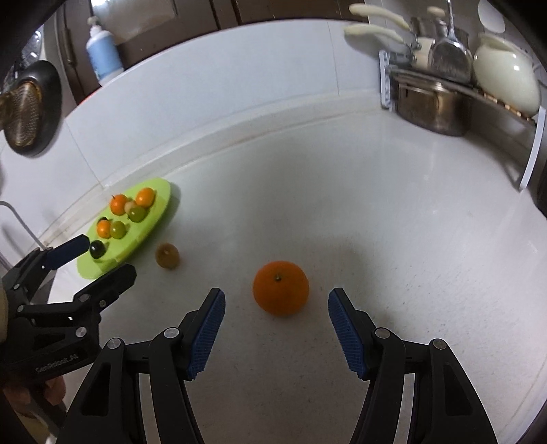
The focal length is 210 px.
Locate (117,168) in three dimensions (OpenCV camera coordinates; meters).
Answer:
(-0.344, -0.144, 0.343)

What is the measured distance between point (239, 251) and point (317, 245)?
77mm

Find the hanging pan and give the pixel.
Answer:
(31, 113)

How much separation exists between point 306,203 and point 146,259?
21.1cm

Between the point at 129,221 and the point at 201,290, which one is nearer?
the point at 201,290

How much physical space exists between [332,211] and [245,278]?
0.372 ft

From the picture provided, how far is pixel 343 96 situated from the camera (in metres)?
0.396

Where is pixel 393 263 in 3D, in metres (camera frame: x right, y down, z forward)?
(0.102, 0.025, 0.163)

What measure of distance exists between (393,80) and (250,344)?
22.10 inches

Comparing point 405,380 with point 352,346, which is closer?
point 352,346

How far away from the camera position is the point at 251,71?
0.316 meters

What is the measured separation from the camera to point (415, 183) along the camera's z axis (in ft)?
0.741

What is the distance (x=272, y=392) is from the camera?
11.6 centimetres

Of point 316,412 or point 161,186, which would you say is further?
point 161,186

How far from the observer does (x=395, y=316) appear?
0.133 metres

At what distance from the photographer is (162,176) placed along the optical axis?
38.5 cm

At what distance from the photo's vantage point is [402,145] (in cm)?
29.5

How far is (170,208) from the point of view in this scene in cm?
29.3
